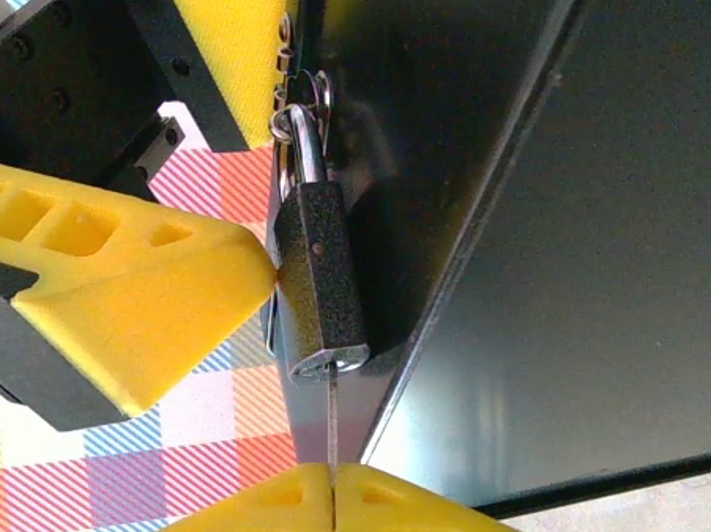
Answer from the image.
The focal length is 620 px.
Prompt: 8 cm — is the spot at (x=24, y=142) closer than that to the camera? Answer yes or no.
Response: No.

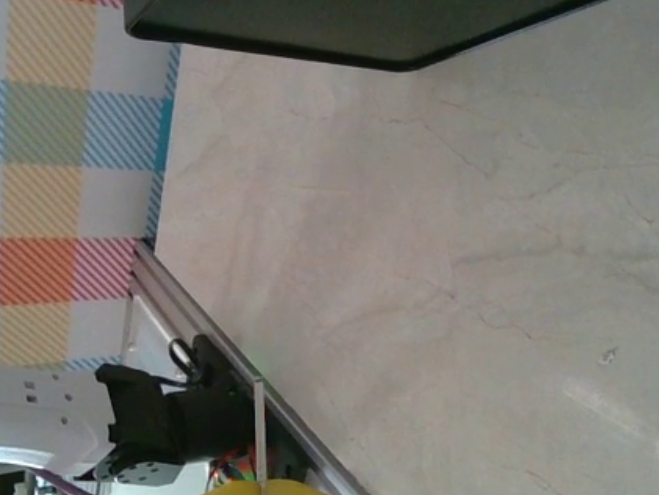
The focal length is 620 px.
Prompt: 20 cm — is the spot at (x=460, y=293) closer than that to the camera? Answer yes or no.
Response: No.

